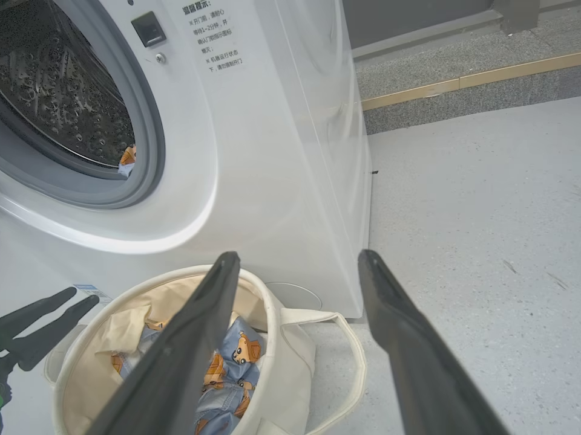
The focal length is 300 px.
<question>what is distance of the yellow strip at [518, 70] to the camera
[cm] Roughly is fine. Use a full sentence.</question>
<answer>From the lens, the yellow strip at [518, 70] is about 74 cm away.</answer>
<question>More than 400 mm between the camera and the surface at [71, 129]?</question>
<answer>yes</answer>
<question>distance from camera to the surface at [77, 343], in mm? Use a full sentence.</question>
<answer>Relative to the camera, the surface at [77, 343] sits at a depth of 402 mm.</answer>
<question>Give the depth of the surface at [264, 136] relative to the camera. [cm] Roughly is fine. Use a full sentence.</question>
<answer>The distance between the lens and the surface at [264, 136] is 27 cm.</answer>
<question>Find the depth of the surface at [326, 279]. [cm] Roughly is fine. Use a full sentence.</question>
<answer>Along the camera's viewing axis, the surface at [326, 279] is 42 cm out.</answer>
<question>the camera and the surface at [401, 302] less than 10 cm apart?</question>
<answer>yes</answer>
